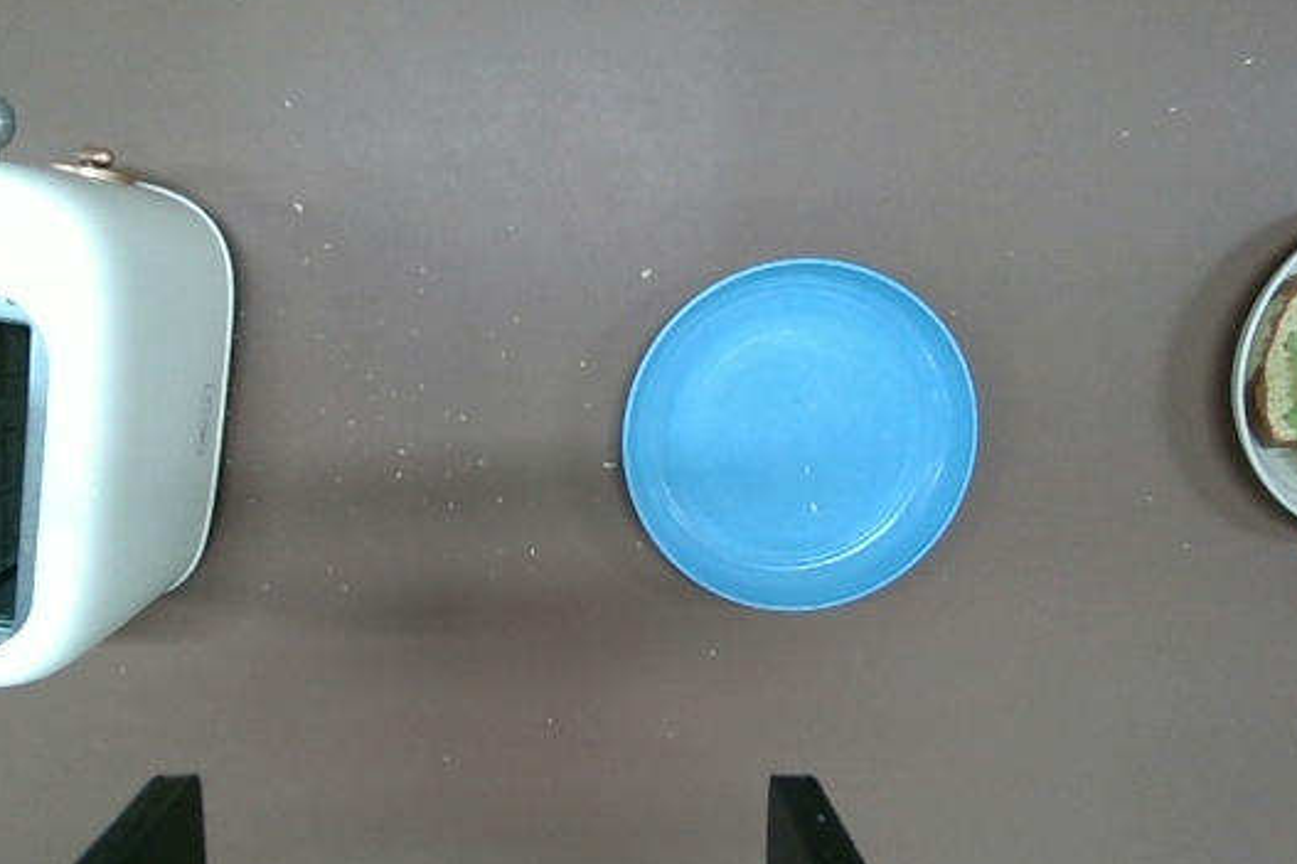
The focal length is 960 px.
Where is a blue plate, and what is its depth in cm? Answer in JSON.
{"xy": [801, 432], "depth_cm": 54.6}
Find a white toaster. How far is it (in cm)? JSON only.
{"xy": [99, 400], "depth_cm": 38.9}
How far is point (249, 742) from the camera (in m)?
0.579
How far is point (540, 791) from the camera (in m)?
0.587
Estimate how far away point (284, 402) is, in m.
0.546
